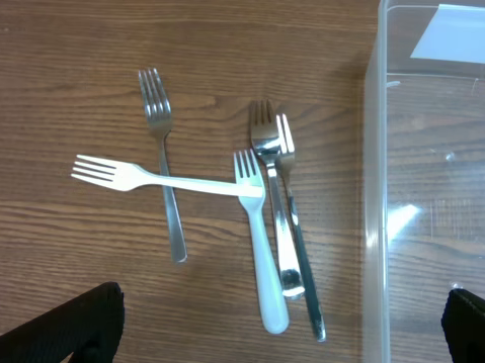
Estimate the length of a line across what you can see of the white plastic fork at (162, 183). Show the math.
True size ≈ 15.9 cm
Opposite edges: (73, 168), (236, 196)
Apparent size = √((236 − 73)² + (196 − 168)²) = 165 px
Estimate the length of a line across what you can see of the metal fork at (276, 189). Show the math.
True size ≈ 18.7 cm
Opposite edges: (258, 102), (299, 297)
Apparent size = √((299 − 258)² + (297 − 102)²) = 199 px
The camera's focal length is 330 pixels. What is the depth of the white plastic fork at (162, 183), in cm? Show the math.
Depth = focal length × true size / apparent size = 330 × 15.9 / 165 = 31.8 cm
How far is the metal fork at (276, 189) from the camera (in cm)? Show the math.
Depth = focal length × true size / apparent size = 330 × 18.7 / 199 = 31.0 cm
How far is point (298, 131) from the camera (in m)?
0.32
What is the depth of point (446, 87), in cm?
33.1
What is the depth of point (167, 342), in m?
0.28
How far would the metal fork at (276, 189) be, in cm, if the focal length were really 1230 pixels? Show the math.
Depth = focal length × true size / apparent size = 1230 × 18.7 / 199 = 115.6 cm
